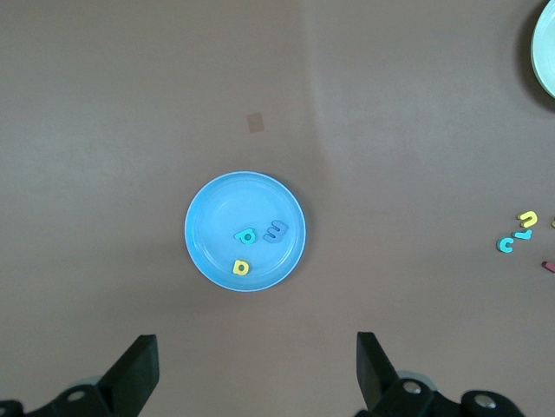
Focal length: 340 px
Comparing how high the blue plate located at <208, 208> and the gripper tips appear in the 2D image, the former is higher.
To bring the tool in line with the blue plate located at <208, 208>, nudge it left.
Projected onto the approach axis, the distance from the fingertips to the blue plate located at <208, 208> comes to 397 mm.
